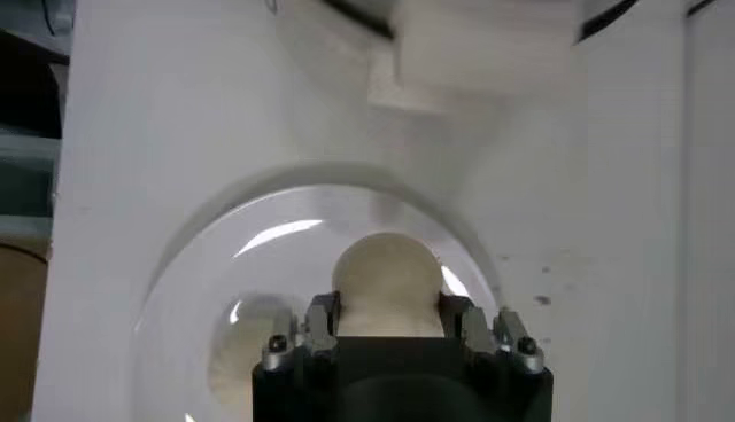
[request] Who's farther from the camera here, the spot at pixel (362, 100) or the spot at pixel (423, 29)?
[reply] the spot at pixel (362, 100)
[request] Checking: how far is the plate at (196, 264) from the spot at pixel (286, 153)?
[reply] 12.2 cm
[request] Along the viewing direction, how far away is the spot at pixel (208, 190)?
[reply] 33.1 cm
